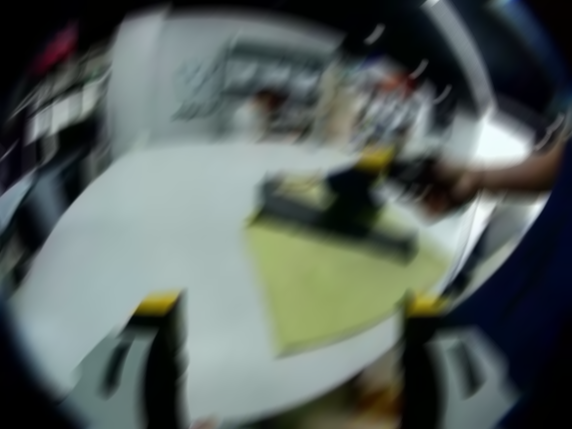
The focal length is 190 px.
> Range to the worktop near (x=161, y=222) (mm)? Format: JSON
{"result_mm": 297}
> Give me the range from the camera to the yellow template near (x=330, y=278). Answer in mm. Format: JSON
{"result_mm": 246}
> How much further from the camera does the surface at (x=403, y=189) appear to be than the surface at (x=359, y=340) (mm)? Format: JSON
{"result_mm": 89}
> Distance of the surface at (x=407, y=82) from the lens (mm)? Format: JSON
{"result_mm": 3355}
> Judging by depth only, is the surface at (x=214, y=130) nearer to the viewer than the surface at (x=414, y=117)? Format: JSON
{"result": true}
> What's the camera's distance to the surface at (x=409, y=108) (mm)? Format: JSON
{"result_mm": 3238}
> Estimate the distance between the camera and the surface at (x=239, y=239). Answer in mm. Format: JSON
{"result_mm": 294}
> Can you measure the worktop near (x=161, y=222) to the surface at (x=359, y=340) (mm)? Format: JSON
{"result_mm": 367}
